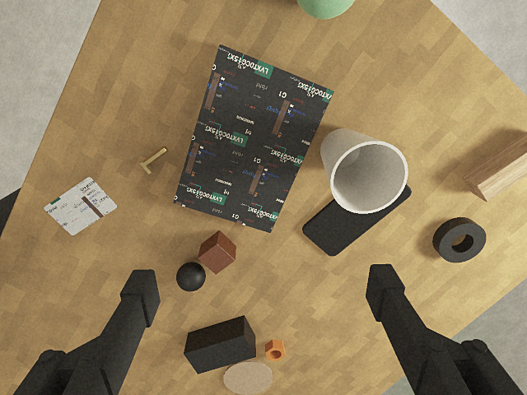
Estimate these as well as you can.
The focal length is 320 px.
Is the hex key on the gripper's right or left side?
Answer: left
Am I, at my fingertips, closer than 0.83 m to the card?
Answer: yes
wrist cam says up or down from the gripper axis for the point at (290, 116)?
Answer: up
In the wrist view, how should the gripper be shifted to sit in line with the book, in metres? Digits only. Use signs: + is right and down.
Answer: (-0.012, -0.005)
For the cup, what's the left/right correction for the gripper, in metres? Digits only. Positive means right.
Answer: +0.128
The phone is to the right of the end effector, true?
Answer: yes
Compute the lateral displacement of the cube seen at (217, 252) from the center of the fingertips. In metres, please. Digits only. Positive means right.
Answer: -0.059
